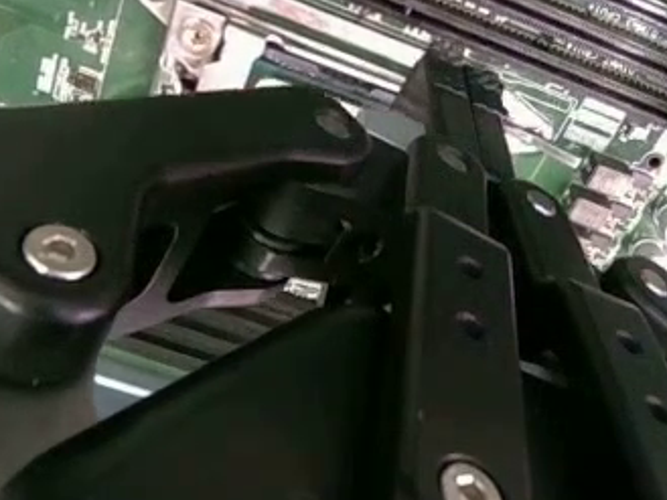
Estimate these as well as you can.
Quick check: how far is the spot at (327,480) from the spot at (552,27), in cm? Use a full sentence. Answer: A straight line from the spot at (327,480) to the spot at (552,27) would be 13.1 cm long.
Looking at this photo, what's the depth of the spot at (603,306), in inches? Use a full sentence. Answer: Looking through the camera, the spot at (603,306) is about 3.8 in away.
